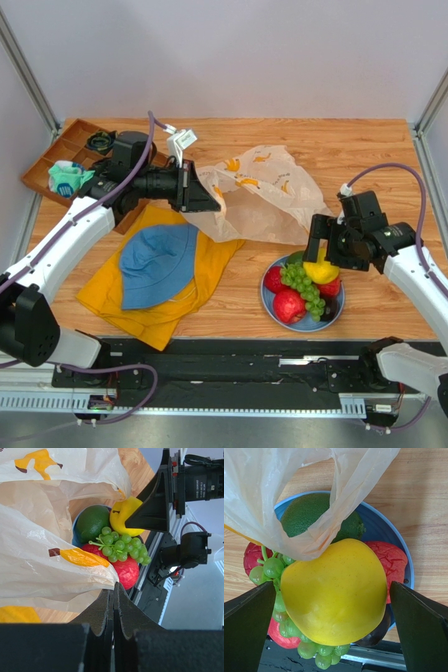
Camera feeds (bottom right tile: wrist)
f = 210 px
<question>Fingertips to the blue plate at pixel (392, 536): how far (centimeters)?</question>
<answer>8.9 cm.</answer>
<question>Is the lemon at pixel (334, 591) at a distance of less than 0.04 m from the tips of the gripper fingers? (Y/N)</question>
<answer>Y.</answer>
